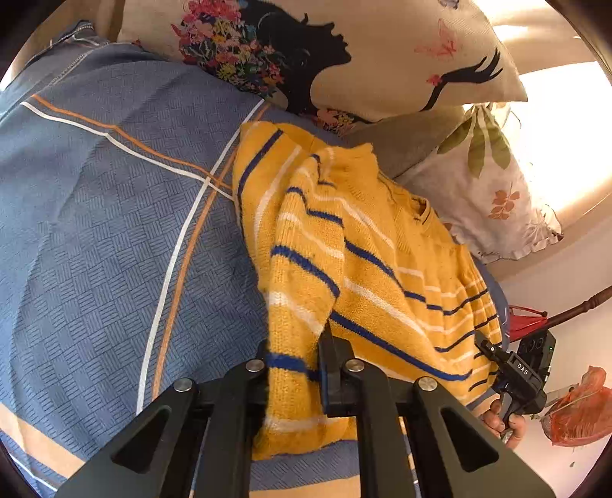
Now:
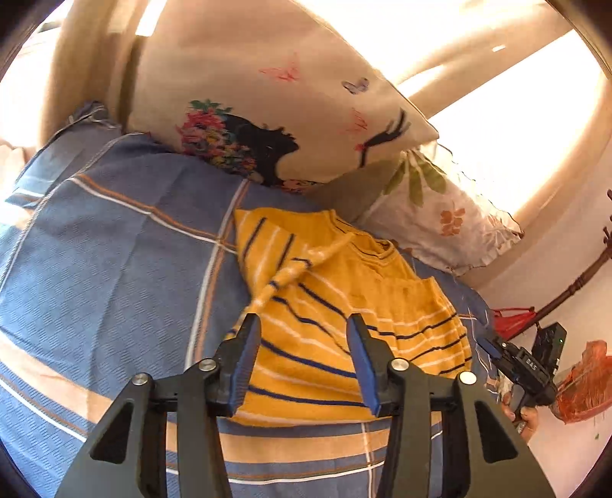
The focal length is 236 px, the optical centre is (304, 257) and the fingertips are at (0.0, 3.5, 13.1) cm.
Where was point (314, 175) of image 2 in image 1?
[362, 106]
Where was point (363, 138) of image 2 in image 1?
[443, 67]
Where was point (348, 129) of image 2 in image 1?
[428, 48]
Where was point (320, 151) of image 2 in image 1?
[380, 71]
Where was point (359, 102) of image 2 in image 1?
[449, 17]
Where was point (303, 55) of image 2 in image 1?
out of view
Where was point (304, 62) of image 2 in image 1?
out of view
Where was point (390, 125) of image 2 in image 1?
[482, 61]
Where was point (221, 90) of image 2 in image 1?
out of view
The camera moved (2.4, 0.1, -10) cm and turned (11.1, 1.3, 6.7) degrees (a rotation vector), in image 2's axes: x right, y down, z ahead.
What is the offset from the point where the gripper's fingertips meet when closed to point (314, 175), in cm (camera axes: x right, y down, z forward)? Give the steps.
Same point in image 1: (362, 106)
Lens distortion: too large to triangulate
Depth by eye ~ 33.2 cm
Right of the camera ~ 1.6 cm
Down from the camera ~ -12.0 cm
From the fingertips = (right, down, depth) - fingertips = (1.6, -12.0, 33.2) - (0.0, 3.5, 13.1) = (1.6, -15.5, 20.1) cm
If I closed now, would that point be between the fingertips? no
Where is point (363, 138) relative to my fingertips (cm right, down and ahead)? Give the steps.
Same point in image 1: (443, 67)
Lens distortion: too large to triangulate
Depth by eye ~ 25.3 cm
Right of the camera ~ 7.1 cm
Down from the camera ~ -14.4 cm
From the fingertips = (right, down, depth) - fingertips = (7.1, -14.4, 25.3) - (0.0, 3.5, 13.1) = (7.1, -17.9, 12.2) cm
If I closed now, would that point be between the fingertips? no
